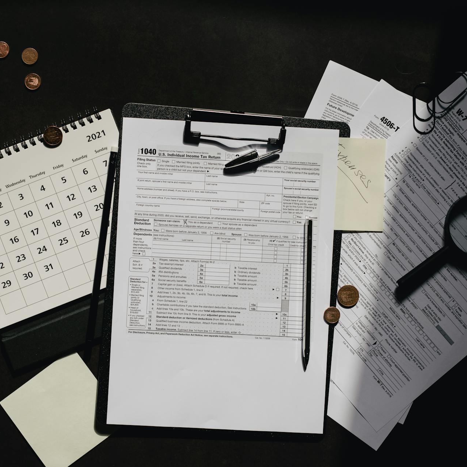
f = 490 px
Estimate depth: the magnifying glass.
~47.3 cm.
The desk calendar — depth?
~48.2 cm.
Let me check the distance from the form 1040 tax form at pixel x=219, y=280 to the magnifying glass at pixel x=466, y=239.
~24.0 cm.
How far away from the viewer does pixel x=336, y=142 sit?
~47.6 cm.
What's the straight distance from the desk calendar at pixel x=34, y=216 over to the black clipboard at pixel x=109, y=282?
~9.8 cm.
